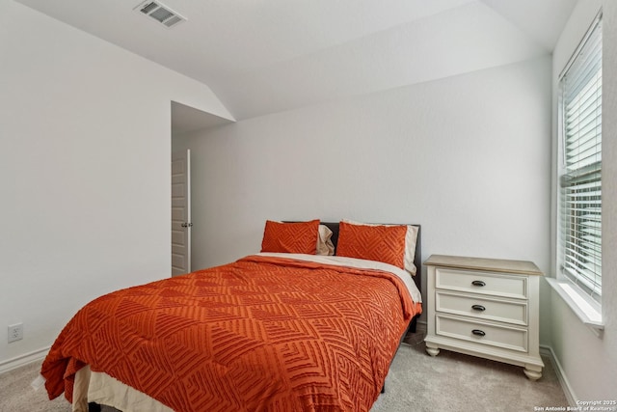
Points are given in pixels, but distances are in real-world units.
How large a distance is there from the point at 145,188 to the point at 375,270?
234cm

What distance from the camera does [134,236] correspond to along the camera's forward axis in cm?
290

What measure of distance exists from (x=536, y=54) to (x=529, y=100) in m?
0.34

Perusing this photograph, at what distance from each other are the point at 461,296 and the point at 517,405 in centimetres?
69

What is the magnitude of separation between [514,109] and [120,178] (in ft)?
11.3

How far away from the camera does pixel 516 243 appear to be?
7.80 ft

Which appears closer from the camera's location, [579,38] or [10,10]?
[579,38]

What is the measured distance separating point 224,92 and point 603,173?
11.5 feet

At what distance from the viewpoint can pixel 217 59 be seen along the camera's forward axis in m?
2.99

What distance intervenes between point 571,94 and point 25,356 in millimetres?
4191

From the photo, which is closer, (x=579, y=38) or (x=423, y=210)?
(x=579, y=38)

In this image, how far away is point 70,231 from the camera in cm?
246

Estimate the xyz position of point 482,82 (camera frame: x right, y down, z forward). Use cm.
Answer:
(146, -103, 252)

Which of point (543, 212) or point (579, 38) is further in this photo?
point (543, 212)

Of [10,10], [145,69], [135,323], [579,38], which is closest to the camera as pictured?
[135,323]

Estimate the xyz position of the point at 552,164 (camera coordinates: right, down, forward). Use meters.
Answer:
(1.82, -0.31, 2.25)

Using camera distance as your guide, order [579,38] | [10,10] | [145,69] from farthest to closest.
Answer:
[145,69]
[10,10]
[579,38]

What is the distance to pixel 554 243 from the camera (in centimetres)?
218

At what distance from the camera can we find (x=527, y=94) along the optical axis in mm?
2355

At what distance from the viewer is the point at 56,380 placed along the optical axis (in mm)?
1568

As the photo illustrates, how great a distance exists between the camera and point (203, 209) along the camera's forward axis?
4.27 meters

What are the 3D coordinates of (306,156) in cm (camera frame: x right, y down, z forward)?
(-3, -56, 344)

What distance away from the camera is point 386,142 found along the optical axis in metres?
2.96
